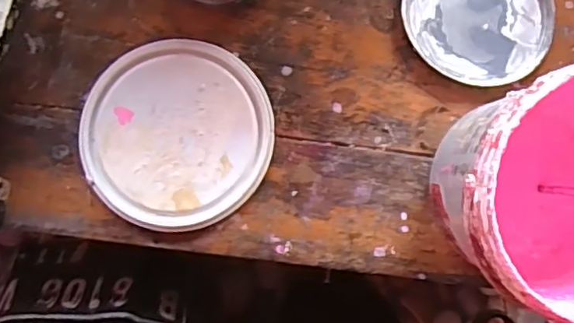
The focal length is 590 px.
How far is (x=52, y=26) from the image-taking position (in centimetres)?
58.6

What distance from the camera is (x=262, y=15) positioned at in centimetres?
57.9

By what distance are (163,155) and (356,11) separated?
238 mm

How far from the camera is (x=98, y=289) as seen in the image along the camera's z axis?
688 millimetres

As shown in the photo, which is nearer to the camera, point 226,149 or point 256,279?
point 226,149

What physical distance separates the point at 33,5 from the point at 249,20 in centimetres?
21.3

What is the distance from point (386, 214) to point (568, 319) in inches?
8.58

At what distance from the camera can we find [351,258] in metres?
0.573

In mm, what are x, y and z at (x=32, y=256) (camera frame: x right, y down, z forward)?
(-298, 109, 727)

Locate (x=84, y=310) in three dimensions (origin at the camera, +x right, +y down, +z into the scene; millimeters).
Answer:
(-217, 158, 670)

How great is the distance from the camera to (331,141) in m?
0.574

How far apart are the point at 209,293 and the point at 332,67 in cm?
67.7

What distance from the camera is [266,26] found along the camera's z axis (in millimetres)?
580

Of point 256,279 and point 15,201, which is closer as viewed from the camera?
point 15,201

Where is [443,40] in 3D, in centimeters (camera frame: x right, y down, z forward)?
(15.8, -12.2, 57.1)

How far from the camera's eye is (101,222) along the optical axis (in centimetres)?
57.9

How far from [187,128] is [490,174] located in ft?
0.975

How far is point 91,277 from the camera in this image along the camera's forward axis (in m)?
0.697

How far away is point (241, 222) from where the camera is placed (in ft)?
1.891

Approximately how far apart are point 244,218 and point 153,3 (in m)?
0.232
